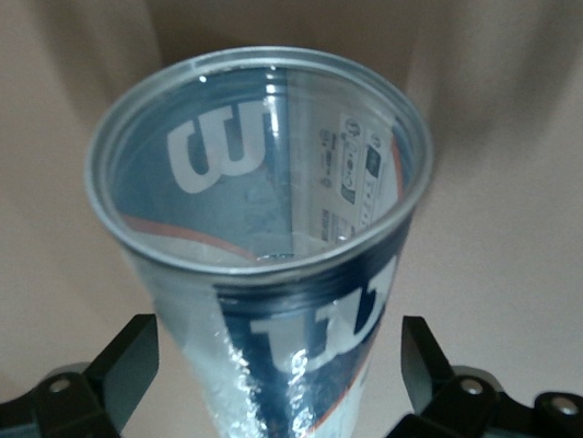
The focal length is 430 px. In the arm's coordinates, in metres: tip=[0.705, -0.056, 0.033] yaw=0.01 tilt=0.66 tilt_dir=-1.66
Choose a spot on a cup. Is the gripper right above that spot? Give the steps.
Cup: at (257, 175)
Where the gripper would land: (290, 256)
Gap right in the image ≈ -0.008 m
Gap up in the image ≈ 0.058 m
Image right, in the arm's axes = (cos(yaw), sin(yaw)) = (cos(0.01), sin(0.01)) = (1.000, 0.010)
Image up, in the arm's axes = (-sin(yaw), cos(yaw)) = (-0.010, 1.000)
Move = gap right × image right + gap up × image up = -0.008 × (1.000, 0.010) + 0.058 × (-0.010, 1.000) = (-0.009, 0.058) m
New position = tip + move = (0.705, -0.056) + (-0.009, 0.058) = (0.696, 0.002) m
Length of the move = √((-0.009)² + 0.058²) = 0.059 m
Lined up (within 0.02 m)? 0.059 ≥ 0.02, so no
